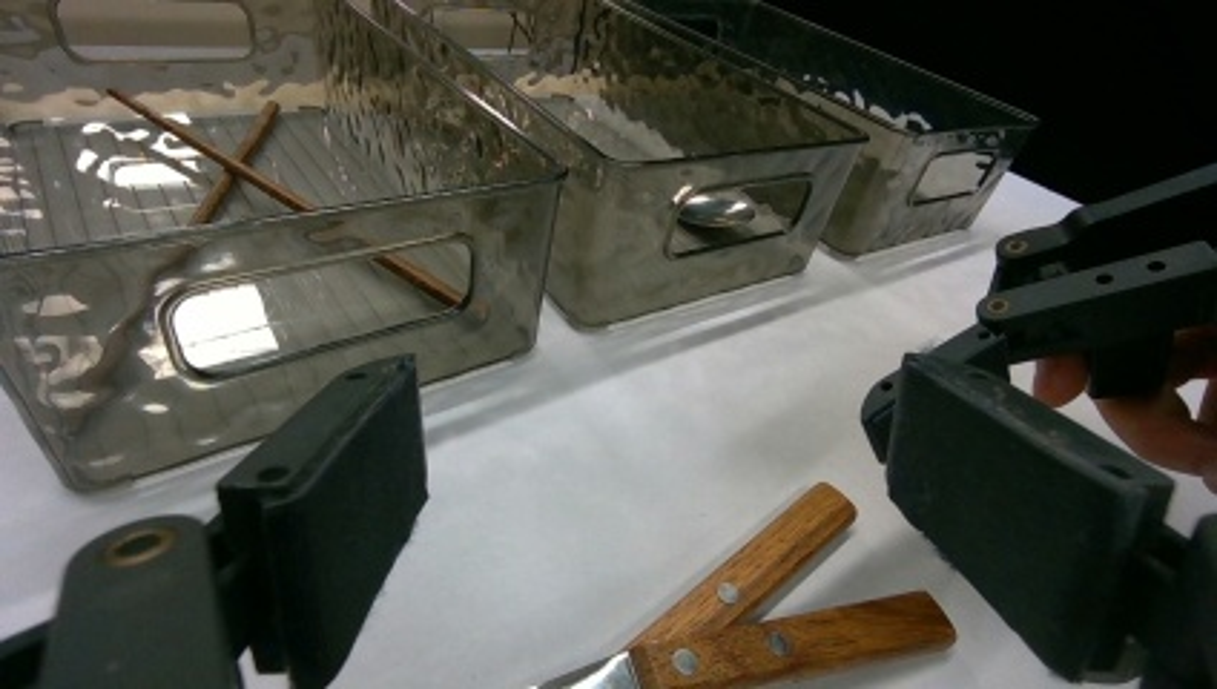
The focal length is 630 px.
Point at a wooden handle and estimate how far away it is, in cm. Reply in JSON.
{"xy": [762, 566], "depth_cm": 17.9}
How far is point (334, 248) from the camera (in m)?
0.165
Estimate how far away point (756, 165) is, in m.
0.252
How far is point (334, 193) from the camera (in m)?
0.308
